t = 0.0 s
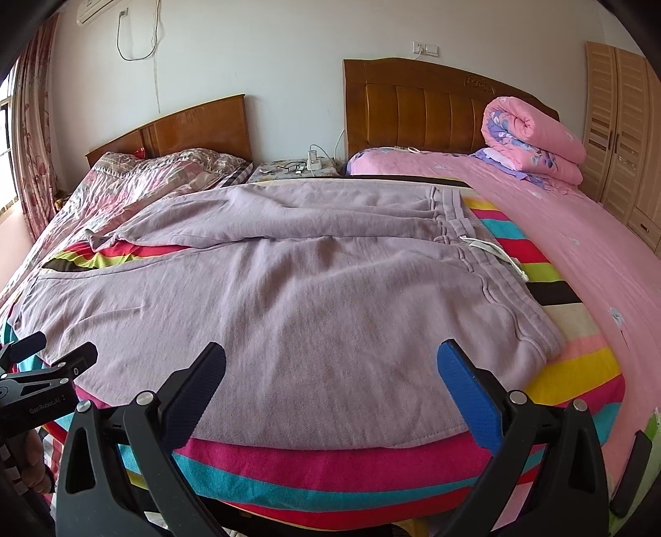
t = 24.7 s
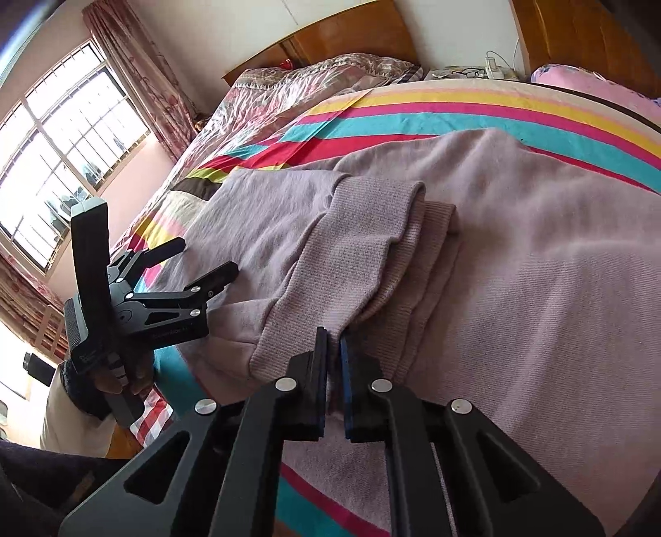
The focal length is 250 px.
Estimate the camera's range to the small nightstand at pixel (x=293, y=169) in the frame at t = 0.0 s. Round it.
133 cm.
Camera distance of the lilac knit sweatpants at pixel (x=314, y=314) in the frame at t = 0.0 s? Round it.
24 cm.
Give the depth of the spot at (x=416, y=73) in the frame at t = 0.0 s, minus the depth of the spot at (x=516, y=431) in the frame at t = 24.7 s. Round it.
101 cm.
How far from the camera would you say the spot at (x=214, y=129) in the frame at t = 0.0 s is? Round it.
132 cm.
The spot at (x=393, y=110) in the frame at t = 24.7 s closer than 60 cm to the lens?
Yes.
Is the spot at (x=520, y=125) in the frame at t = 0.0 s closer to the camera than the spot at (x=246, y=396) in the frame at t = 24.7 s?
No.
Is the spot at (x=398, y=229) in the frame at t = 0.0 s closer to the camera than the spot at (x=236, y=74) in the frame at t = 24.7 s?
Yes.
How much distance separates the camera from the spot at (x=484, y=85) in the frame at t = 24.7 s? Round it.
26 cm.
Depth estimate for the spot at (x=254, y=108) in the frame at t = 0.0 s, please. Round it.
130 cm.
